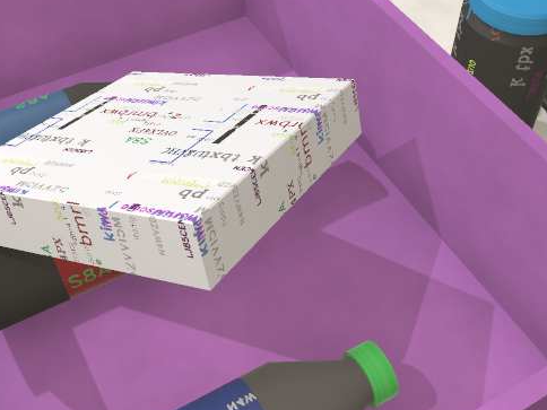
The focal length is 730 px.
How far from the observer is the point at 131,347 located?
1.329ft

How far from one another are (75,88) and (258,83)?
145 millimetres

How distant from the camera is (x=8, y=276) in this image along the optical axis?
37.5 centimetres

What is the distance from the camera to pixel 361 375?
0.349 metres

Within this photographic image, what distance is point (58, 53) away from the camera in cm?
52.8

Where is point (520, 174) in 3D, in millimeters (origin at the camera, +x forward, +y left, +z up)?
(353, -121, 15)

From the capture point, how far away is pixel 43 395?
0.388 m

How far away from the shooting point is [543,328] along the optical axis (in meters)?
0.389

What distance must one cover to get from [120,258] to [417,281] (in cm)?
19.5

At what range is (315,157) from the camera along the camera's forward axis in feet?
1.144

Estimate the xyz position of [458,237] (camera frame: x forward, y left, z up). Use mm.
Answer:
(430, -110, -20)

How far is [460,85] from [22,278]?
246mm

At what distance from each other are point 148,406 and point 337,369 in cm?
10.6

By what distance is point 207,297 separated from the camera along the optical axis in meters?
0.424

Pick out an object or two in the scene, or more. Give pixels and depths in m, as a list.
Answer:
- box (158, 172): 0.316 m
- jar (514, 31): 0.405 m
